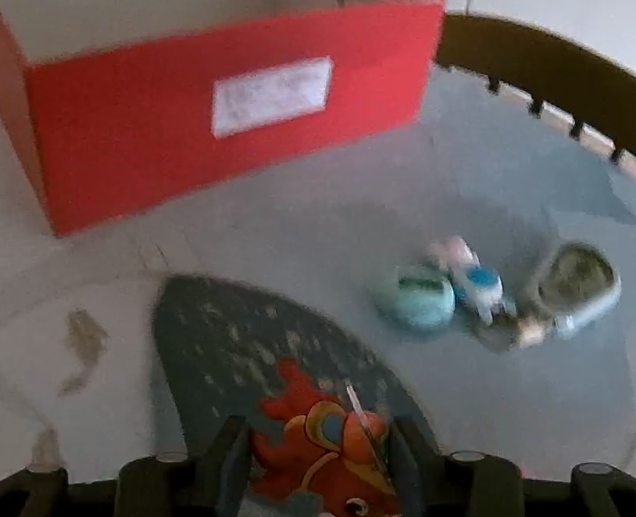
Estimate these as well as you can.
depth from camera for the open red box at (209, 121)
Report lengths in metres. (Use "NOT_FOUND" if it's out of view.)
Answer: 0.321 metres
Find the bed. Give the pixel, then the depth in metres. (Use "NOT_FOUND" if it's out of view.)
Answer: NOT_FOUND
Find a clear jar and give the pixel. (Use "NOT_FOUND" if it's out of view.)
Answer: NOT_FOUND
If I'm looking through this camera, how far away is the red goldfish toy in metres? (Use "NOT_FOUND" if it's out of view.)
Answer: 0.146 metres
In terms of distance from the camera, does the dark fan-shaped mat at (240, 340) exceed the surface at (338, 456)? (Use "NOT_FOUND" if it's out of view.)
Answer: Yes
